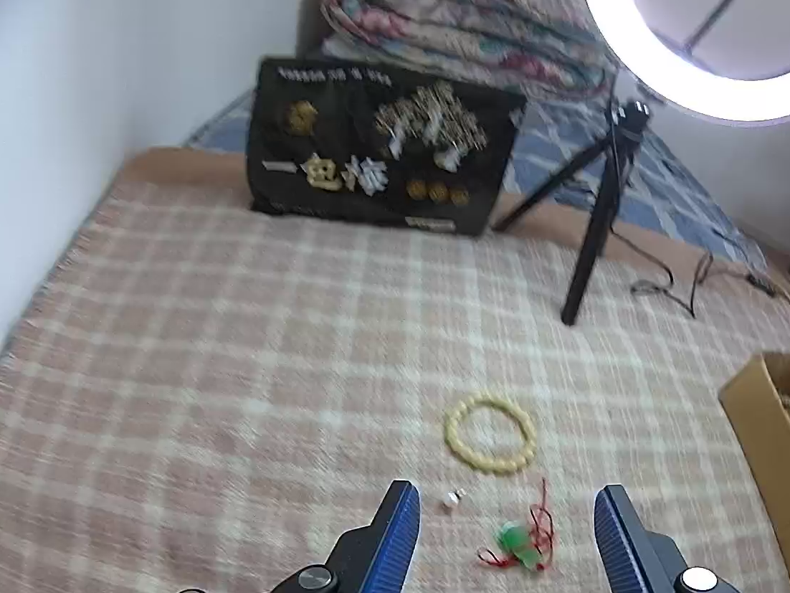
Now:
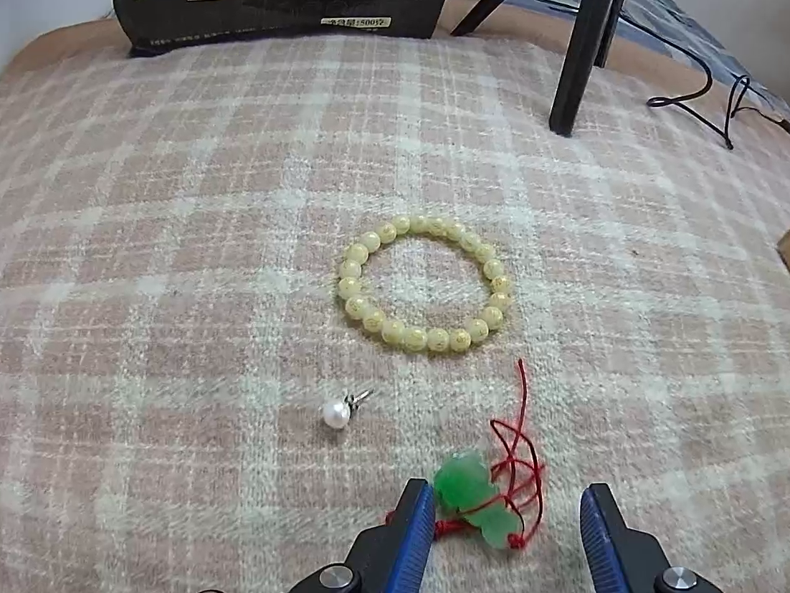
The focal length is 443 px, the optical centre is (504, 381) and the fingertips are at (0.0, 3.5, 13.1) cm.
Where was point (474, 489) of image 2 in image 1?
[519, 538]
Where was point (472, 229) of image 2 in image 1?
[515, 401]
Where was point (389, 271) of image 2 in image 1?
[472, 425]
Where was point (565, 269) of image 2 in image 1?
[568, 425]
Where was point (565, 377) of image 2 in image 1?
[565, 487]
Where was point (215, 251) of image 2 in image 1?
[370, 402]
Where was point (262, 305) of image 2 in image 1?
[405, 439]
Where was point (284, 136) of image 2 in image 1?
[399, 326]
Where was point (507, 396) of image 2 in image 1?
[535, 496]
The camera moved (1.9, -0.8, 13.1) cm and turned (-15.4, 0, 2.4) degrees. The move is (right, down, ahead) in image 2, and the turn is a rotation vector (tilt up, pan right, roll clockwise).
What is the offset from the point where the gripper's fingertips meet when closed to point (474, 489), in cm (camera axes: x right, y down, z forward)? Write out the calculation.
Match in image 1: (519, 538)
Lens distortion: too large to triangulate
Depth ≈ 12.4 cm
Right of the camera = (x − centre x) × depth ÷ focal length = (474 − 504) × 12.4 ÷ 443 = -0.8 cm
Down from the camera = (y − centre y) × depth ÷ focal length = (489 − 381) × 12.4 ÷ 443 = 3.0 cm
Offset = (right, down, depth) − fingertips = (-0.8, 3.0, 12.4) − (0.0, 3.5, 13.1) = (-0.8, -0.5, -0.7) cm
Is that point where the fingertips would close? yes
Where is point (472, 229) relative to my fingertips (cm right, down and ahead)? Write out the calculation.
Match in image 1: (515, 401)
Lens distortion: too large to triangulate
Depth ≈ 16.7 cm
Right of the camera ≈ -1.3 cm
Down from the camera ≈ -6.0 cm
Offset = (right, down, depth) − fingertips = (-1.3, -6.0, 16.7) − (0.0, 3.5, 13.1) = (-1.3, -9.5, 3.6) cm
Is that point where the fingertips would close? no
